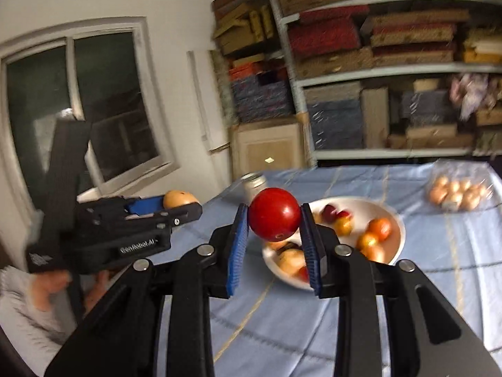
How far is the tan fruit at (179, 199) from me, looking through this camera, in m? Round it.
around 0.20 meters
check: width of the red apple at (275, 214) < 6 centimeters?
yes
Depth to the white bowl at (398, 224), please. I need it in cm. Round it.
around 33 centimeters
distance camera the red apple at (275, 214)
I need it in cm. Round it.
around 11 centimeters
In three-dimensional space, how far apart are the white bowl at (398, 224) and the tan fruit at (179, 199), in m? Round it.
around 0.36 meters
